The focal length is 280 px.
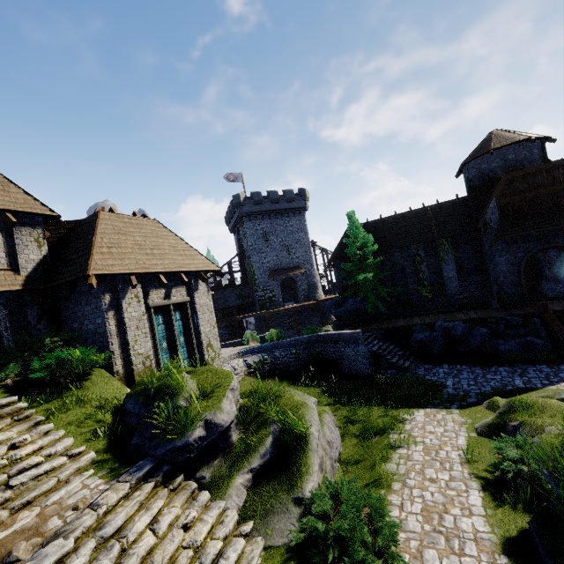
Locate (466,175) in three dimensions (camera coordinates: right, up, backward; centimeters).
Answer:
(1601, 921, -2445)

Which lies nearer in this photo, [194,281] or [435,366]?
[194,281]

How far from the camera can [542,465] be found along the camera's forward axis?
5480 millimetres

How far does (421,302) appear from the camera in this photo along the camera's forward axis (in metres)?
24.4

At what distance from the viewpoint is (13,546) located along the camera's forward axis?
463cm

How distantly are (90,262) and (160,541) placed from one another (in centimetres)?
867

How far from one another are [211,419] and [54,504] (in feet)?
10.9

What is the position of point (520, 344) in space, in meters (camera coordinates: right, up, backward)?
(13.00, -3.39, -15.38)

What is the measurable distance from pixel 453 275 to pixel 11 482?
87.7 ft

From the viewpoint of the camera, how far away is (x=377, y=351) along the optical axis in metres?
17.7

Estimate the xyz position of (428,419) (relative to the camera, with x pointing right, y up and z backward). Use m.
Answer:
(5.74, -5.40, -11.04)

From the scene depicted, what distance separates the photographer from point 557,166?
59.0 feet

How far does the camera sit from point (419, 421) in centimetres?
1102

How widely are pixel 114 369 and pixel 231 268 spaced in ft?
109

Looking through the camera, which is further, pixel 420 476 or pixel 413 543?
pixel 420 476

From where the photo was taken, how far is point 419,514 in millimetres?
6551

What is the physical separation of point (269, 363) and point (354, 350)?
565cm

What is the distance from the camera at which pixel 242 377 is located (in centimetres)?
1775

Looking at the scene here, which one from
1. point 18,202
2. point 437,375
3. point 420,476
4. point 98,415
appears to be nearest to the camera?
point 420,476

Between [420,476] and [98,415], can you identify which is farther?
[98,415]

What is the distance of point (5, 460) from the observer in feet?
20.0

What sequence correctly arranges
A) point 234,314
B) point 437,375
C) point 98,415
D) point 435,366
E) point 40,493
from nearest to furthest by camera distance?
point 40,493, point 98,415, point 437,375, point 435,366, point 234,314

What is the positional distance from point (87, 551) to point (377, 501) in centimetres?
563
